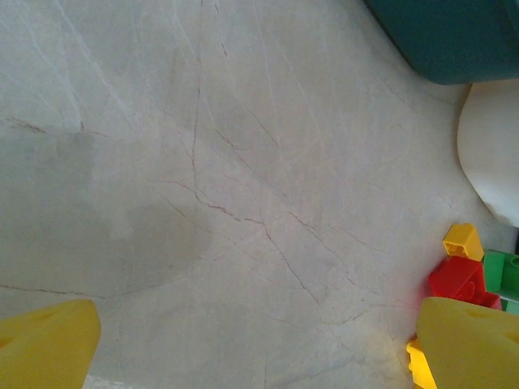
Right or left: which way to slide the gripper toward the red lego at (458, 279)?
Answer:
My answer: right.
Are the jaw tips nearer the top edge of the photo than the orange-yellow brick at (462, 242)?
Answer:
No.
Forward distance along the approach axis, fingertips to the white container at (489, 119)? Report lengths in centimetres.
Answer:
The white container at (489, 119) is 14 cm ahead.
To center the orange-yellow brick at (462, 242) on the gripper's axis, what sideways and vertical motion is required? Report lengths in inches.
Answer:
You'd move 6 in to the right and 2 in down.
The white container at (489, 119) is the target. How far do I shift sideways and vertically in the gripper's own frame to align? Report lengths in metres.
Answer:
In the gripper's own frame, pointing the fingers straight at the white container at (489, 119) calls for a shift of 0.15 m to the right and 0.03 m up.
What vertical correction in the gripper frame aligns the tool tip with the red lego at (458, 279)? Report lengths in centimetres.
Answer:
For the arm to point straight at the red lego at (458, 279), its up/down shift in the gripper frame is 7 cm down.
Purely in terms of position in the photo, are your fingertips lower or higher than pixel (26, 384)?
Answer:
The fingertips are higher in the photo.
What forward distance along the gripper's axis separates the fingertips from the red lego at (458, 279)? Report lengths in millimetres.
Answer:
Approx. 99 mm.
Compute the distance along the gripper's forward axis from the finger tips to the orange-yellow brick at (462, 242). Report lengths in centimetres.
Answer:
It's 12 cm.
